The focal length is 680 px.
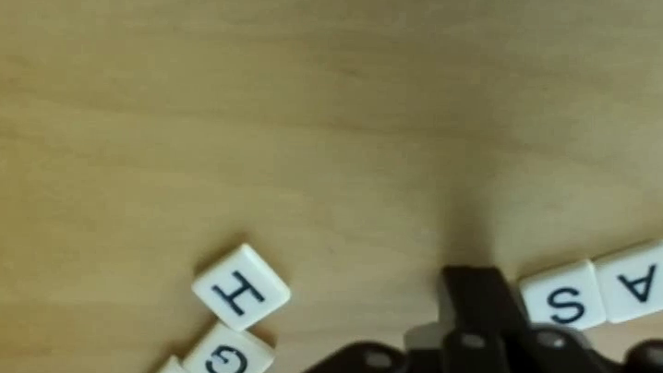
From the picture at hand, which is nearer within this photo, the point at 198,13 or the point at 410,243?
the point at 198,13

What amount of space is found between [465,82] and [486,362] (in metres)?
0.063

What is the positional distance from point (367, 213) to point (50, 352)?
9.7 centimetres

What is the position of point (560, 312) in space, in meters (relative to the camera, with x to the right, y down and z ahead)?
(0.059, 0.032, 0.170)

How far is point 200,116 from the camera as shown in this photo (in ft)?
0.510

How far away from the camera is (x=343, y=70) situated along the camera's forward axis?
0.493 ft

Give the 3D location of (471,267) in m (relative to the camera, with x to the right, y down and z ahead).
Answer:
(0.036, 0.021, 0.171)

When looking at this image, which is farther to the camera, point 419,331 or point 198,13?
point 419,331

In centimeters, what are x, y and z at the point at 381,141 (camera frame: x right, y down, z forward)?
(1.2, -1.0, 15.7)

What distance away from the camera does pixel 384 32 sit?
5.77 inches

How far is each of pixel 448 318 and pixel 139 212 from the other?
78mm

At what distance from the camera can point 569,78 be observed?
0.150 metres

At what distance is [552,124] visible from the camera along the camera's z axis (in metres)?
0.154

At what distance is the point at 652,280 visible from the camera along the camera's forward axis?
166 millimetres

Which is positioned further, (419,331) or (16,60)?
(419,331)

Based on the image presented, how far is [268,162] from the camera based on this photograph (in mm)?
160

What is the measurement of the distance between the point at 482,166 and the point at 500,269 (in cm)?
2.9

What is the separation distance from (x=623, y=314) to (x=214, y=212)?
10.7cm

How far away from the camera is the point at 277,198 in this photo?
164mm

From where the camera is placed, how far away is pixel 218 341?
17.6 cm

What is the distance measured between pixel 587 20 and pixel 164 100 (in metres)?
0.093
